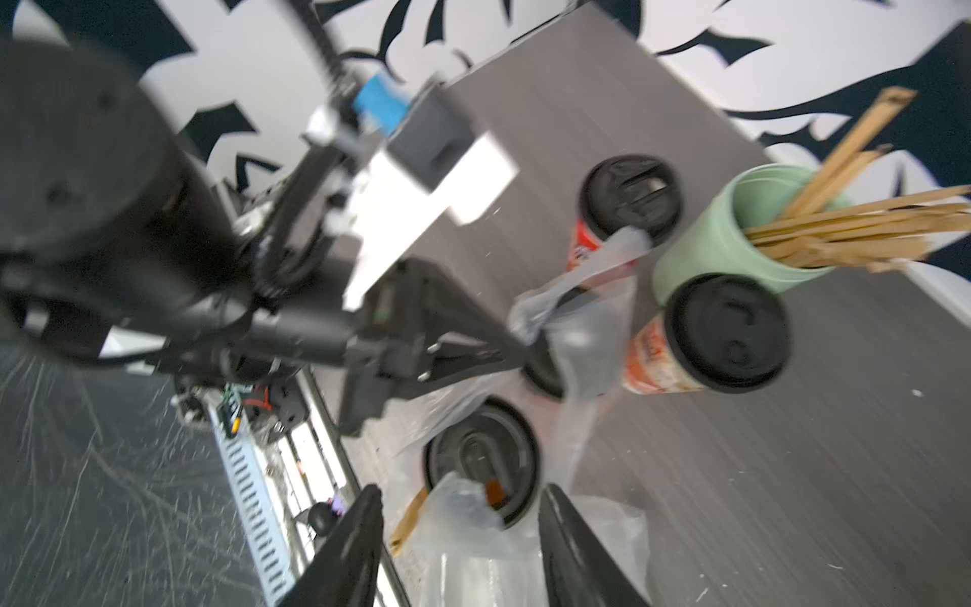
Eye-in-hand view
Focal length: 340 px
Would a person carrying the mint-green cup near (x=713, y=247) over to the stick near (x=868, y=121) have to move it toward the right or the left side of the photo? Right.
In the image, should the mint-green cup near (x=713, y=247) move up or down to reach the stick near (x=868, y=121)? Up.
